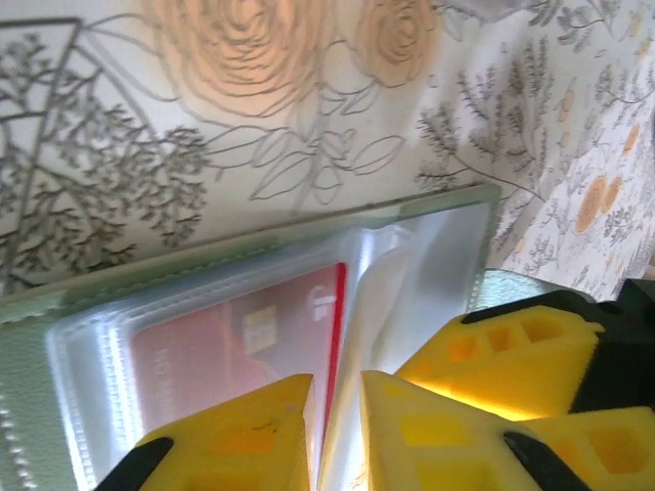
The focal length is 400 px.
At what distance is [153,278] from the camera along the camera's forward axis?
7.7 centimetres

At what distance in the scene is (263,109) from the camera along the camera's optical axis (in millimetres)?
82

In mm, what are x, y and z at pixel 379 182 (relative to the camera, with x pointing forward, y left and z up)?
(114, -14, 18)

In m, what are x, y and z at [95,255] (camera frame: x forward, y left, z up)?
(0.071, 0.042, -0.002)

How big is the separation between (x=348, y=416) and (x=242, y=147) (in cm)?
9.9

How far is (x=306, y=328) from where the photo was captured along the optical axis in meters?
0.109

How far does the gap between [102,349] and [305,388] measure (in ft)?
0.130

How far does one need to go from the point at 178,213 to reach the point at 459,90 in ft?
0.303

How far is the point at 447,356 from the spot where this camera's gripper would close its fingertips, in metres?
0.045

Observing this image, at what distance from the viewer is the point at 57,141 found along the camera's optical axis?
0.061m

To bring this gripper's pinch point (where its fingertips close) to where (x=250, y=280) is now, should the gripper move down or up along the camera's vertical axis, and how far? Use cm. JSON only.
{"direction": "up", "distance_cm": 2.6}

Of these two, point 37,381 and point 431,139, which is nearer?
point 37,381

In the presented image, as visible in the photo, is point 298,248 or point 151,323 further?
point 298,248

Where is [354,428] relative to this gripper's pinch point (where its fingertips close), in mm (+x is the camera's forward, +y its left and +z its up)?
(48, -7, -31)

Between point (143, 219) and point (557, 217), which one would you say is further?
point (557, 217)

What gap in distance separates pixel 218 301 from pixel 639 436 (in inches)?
3.71

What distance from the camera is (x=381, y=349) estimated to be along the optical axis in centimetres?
13.9

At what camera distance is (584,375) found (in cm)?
11.3

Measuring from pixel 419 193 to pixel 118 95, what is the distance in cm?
9.0

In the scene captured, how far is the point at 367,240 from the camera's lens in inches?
4.57

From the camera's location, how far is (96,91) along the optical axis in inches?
2.45

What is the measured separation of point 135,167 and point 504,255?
0.171 metres

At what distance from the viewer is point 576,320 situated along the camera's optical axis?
0.116m

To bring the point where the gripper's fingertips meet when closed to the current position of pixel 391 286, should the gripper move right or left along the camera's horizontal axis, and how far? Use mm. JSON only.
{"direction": "right", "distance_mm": 18}

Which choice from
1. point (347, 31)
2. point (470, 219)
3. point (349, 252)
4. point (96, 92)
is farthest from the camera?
point (470, 219)

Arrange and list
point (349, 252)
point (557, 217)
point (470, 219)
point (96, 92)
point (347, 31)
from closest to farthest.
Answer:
point (96, 92)
point (347, 31)
point (349, 252)
point (470, 219)
point (557, 217)

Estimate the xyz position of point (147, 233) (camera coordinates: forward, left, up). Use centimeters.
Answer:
(7.6, 3.5, 0.2)
